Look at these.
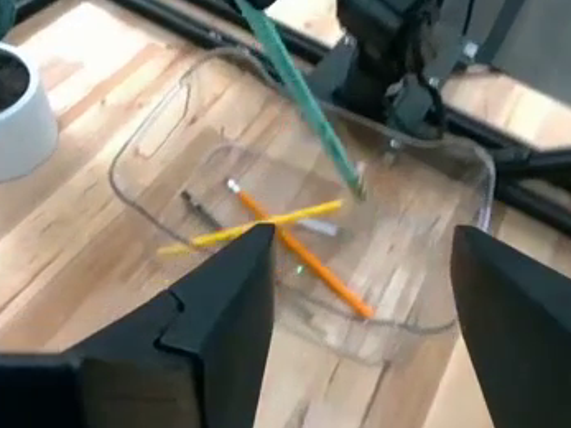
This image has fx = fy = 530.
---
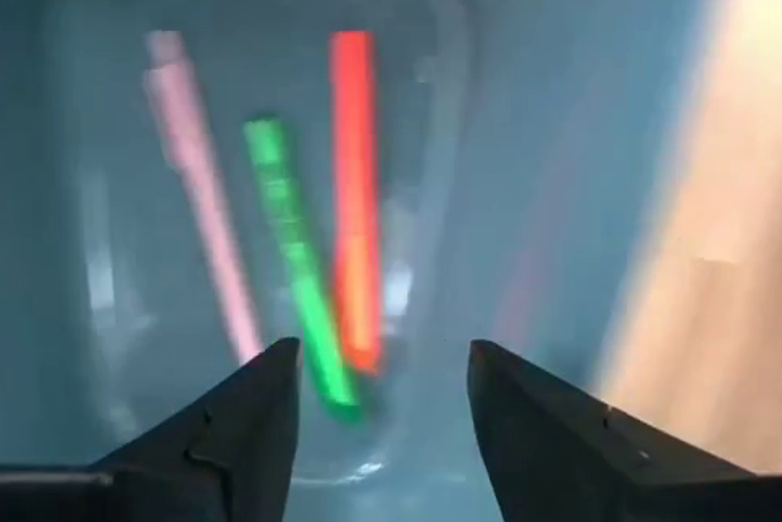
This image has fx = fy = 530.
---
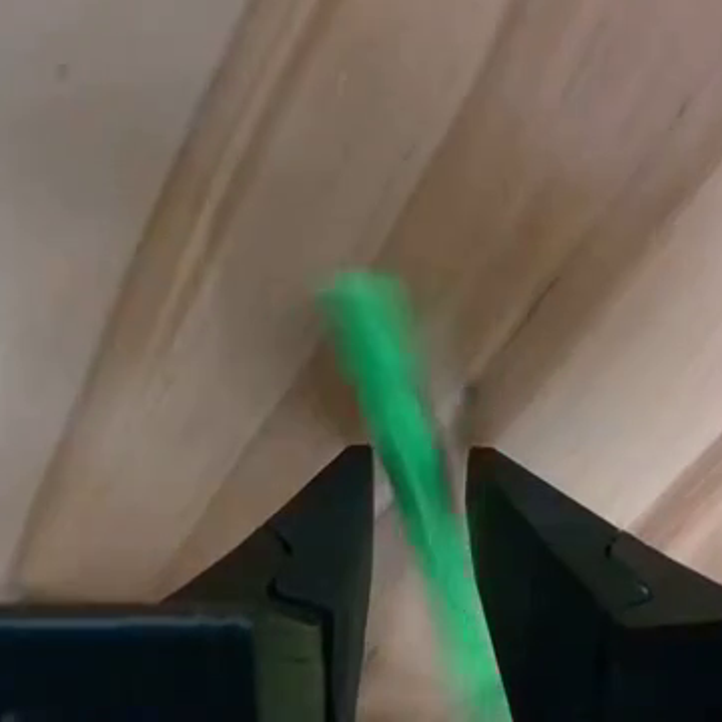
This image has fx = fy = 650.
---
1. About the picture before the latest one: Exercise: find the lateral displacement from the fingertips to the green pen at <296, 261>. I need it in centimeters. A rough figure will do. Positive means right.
-3
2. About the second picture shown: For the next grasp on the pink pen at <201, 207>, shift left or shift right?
left
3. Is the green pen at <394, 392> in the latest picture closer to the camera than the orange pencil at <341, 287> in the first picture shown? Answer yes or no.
Yes.
